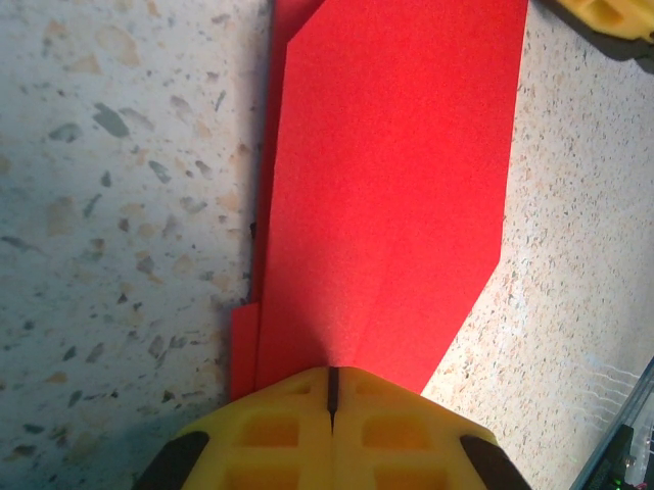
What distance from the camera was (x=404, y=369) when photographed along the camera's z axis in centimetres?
11.2

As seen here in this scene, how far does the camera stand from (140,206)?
61mm

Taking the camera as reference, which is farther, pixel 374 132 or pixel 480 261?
pixel 480 261

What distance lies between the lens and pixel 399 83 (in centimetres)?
8.7

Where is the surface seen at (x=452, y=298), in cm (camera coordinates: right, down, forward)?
(3.8, 1.7, 12.2)

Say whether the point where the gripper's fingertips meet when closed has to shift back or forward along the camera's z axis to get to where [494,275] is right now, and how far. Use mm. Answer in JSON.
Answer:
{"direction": "forward", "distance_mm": 53}

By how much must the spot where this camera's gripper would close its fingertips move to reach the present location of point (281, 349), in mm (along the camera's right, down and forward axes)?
(-10, -13, -13)

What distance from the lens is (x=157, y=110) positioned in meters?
0.060

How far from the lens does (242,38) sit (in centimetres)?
6.7

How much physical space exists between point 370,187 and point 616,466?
1.433 ft

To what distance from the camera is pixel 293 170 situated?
7.3 cm

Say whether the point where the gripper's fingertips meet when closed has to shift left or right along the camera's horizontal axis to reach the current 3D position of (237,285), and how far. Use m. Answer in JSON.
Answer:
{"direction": "left", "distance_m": 0.018}

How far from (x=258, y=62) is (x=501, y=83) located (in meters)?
0.081

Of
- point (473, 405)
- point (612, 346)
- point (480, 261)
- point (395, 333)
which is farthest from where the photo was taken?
point (612, 346)

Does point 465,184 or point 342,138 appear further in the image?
point 465,184

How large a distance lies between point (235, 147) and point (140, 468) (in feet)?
0.190

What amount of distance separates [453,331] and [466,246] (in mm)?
28

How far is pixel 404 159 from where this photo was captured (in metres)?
0.094

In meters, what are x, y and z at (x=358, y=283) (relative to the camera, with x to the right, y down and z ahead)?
(0.007, 0.009, 0.091)

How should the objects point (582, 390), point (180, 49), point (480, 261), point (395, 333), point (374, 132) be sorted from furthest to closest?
1. point (582, 390)
2. point (480, 261)
3. point (395, 333)
4. point (374, 132)
5. point (180, 49)

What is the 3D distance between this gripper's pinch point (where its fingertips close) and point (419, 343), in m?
0.034

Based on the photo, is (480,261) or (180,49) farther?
(480,261)

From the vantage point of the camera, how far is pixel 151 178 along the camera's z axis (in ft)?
0.199

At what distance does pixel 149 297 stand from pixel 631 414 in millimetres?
555

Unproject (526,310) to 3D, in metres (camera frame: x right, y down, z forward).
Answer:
(0.088, 0.029, 0.175)

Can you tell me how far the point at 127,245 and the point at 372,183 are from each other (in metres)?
0.051

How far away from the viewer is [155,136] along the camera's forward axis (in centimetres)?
6.0
